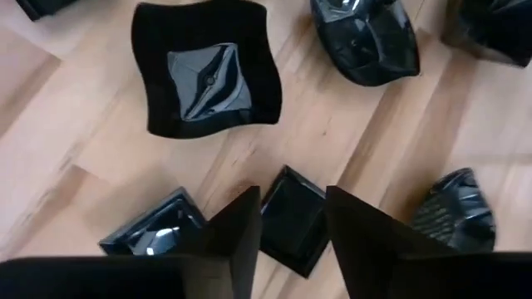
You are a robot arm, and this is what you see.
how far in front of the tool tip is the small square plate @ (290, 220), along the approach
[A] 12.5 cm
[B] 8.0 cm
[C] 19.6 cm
B

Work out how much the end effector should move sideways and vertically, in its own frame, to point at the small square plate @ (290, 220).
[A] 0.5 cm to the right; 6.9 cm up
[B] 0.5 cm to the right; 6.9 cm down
B

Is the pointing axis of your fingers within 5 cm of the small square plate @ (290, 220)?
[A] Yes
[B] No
B

